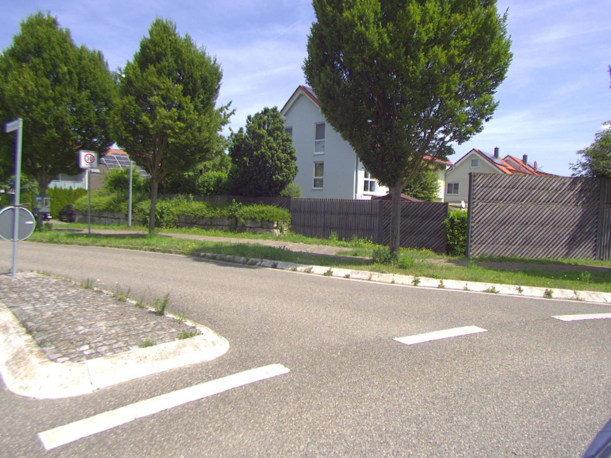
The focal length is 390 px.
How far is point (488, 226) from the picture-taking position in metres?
13.6

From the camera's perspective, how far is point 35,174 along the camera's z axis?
1917cm

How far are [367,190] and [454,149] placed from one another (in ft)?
59.4

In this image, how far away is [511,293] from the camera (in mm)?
7799

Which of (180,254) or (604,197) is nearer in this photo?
(180,254)

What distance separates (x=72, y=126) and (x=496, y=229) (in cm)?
1802

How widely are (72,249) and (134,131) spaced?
15.5 feet

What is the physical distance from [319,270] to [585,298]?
17.8 ft

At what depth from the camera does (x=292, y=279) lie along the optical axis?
8.39 m

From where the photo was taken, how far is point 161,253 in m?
12.2

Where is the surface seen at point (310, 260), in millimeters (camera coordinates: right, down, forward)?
(122, 785, 10282)

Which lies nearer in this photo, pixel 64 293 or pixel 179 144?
pixel 64 293

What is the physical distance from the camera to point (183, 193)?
23887 millimetres

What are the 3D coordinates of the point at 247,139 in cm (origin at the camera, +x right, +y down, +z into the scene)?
(-293, -436, 2001)

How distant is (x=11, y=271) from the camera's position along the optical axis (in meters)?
8.28

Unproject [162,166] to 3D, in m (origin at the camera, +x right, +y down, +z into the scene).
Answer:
(-5.63, -2.37, 15.58)

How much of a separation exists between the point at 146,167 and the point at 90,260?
20.8 feet

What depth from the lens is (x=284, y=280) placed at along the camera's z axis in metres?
8.18

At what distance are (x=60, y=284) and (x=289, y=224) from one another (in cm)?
1453

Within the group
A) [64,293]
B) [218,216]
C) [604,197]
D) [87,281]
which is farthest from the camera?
[218,216]

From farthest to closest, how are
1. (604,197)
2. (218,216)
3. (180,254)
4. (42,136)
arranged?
(218,216)
(42,136)
(604,197)
(180,254)

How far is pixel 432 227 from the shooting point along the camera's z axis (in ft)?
57.0
